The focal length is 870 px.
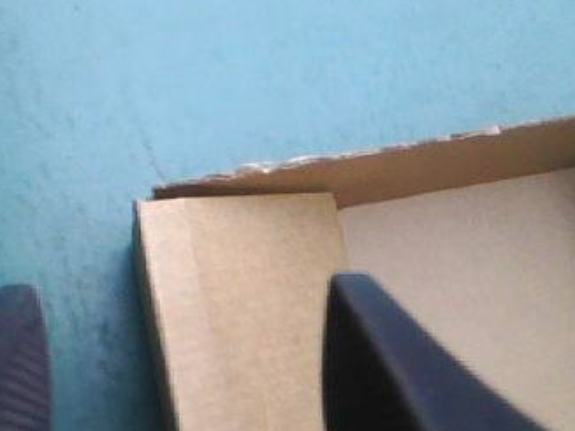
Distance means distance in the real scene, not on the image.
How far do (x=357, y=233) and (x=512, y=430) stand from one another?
1.022 ft

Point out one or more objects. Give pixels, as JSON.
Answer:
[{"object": "box", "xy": [238, 335]}]

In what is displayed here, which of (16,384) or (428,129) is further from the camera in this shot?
(428,129)

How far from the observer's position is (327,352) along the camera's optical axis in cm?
11.9

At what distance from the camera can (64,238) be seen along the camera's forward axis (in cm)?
36.6

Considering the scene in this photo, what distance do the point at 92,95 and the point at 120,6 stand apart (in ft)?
0.15

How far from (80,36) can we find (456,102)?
0.18m

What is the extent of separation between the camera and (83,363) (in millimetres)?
361

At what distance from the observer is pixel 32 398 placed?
0.349 ft

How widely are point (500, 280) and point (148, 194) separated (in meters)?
0.16

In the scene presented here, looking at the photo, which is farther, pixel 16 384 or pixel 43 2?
pixel 43 2

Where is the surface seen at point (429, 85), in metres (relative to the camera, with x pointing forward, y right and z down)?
(0.418, 0.067, -0.062)

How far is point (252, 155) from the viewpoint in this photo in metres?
0.39

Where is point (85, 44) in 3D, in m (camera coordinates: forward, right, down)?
(0.380, -0.091, -0.077)

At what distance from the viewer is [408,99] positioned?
1.358 ft

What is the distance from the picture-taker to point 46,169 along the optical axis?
36.8cm

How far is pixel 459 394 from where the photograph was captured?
91 mm
